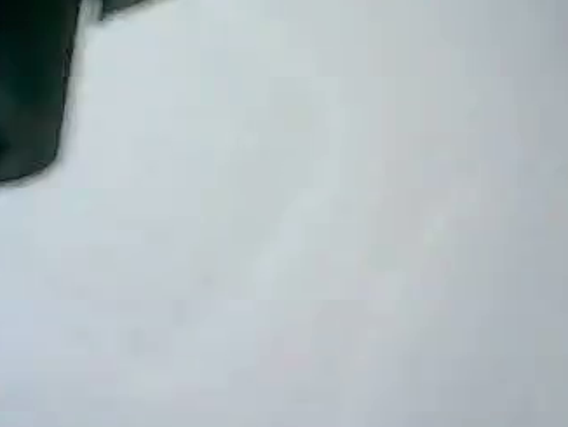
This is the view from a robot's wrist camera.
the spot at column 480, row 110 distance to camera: 10 inches
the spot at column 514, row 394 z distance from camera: 10 inches
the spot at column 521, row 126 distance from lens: 10 inches
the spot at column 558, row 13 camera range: 9 inches
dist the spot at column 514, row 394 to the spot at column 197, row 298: 4 inches
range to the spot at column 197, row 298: 10 inches
